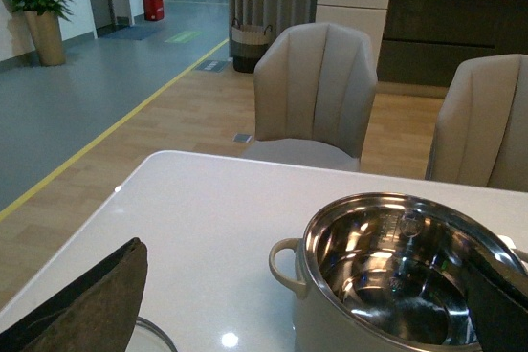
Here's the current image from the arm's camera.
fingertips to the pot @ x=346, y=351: 29.1 cm
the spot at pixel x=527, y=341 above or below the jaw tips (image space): below
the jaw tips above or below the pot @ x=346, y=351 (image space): above
